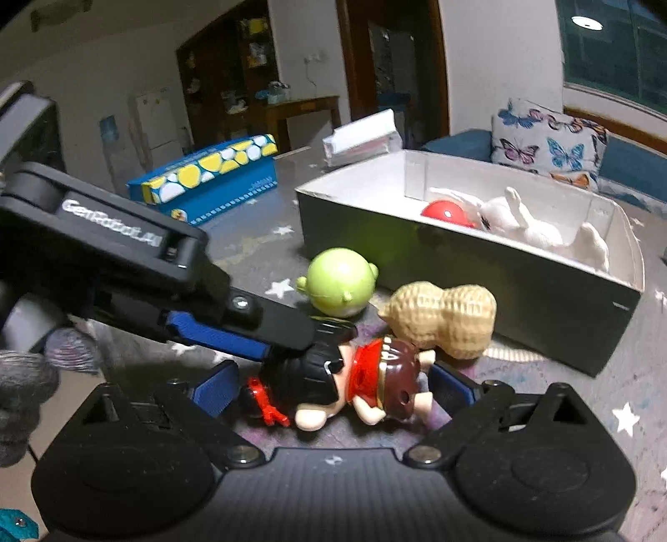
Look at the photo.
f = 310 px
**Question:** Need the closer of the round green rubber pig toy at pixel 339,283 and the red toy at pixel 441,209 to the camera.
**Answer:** round green rubber pig toy

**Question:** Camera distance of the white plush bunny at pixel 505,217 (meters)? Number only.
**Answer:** 0.251

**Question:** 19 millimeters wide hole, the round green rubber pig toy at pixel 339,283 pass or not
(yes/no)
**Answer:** no

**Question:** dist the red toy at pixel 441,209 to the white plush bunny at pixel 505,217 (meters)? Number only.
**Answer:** 0.065

